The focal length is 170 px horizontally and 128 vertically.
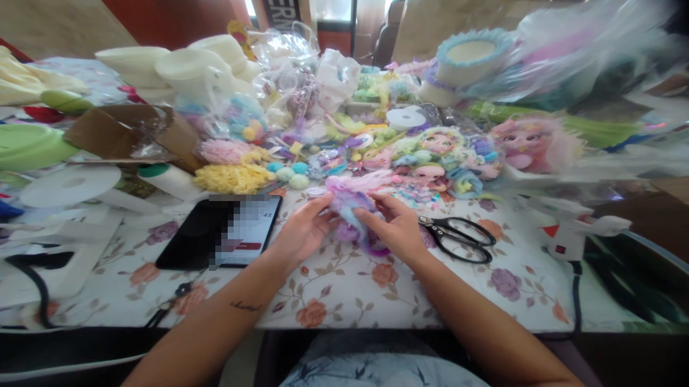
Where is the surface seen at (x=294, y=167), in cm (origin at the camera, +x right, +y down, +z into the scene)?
(-10.8, -7.5, 34.5)

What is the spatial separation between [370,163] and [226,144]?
26.7 cm

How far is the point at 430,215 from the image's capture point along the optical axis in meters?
0.322

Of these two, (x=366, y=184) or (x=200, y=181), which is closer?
(x=366, y=184)

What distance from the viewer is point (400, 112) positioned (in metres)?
0.393

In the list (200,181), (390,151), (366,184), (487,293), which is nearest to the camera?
(366,184)

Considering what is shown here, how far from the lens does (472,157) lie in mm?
309

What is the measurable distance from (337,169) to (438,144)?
0.213m

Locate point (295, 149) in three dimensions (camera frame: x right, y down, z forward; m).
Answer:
(-0.117, -0.136, 0.377)

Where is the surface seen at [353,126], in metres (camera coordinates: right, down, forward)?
(0.014, -0.210, 0.389)

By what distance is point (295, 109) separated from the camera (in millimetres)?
432

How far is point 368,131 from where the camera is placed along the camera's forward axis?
0.392 meters

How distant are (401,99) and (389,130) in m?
0.179

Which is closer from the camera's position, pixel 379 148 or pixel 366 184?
pixel 366 184

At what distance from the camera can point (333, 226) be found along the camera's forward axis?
0.265m

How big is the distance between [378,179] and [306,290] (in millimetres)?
229

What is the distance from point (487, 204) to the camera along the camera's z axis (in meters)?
0.351

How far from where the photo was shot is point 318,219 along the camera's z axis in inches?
10.54

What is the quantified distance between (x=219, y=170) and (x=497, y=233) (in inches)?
20.32

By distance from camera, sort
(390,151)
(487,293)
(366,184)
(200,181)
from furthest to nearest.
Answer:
(390,151) > (200,181) > (487,293) > (366,184)

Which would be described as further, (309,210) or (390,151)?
(390,151)

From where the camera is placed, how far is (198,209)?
11.74 inches

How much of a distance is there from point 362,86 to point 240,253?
66.9cm
